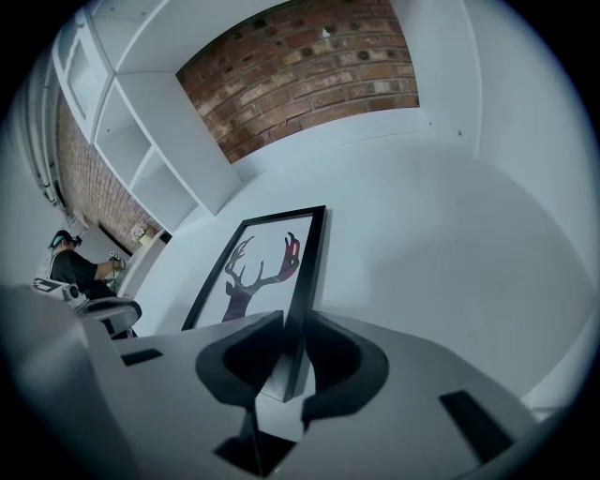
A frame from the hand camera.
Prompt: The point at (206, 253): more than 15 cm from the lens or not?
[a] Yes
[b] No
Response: [a] Yes

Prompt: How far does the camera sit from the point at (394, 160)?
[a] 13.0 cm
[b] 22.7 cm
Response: [b] 22.7 cm

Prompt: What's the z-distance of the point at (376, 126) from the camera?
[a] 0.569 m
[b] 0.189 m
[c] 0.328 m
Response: [c] 0.328 m

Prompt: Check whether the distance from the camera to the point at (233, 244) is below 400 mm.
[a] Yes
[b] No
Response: [a] Yes

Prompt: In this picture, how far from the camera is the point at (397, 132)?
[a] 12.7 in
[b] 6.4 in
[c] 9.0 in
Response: [a] 12.7 in

